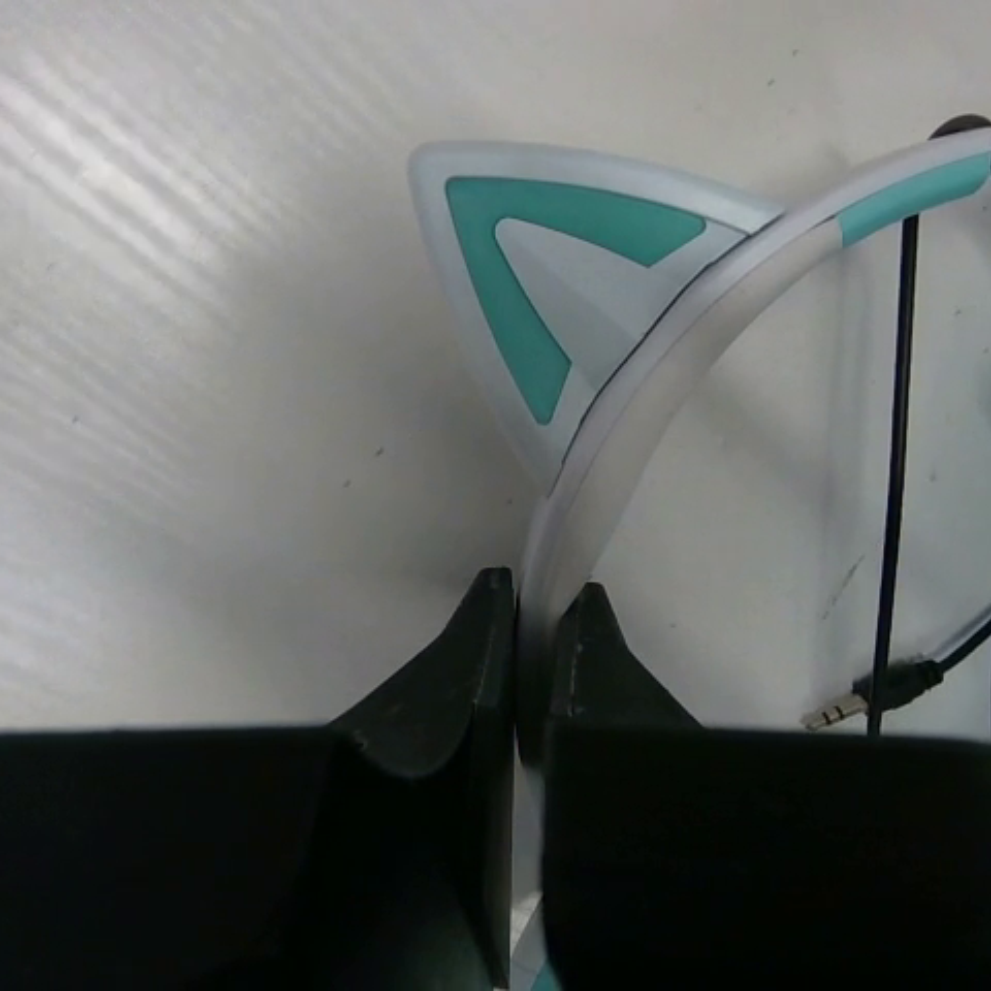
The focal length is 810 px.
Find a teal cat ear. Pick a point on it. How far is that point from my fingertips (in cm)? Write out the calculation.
Where the fingertips would meet: at (545, 594), depth ≈ 14.9 cm
Teal cat ear: at (562, 248), depth ≈ 11.2 cm
Ahead = object depth - fingertip depth = 11.2 - 14.9 = -3.7 cm
Right of the fingertips ≈ 0.4 cm
Down from the fingertips ≈ -5.2 cm
Total distance = sqrt(ahead^2 + right^2 + down^2) = sqrt((-3.7)^2 + 0.4^2 + (-5.2)^2) = 6.4 cm
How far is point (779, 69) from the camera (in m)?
0.147
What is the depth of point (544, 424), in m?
0.119
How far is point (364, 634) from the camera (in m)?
0.149
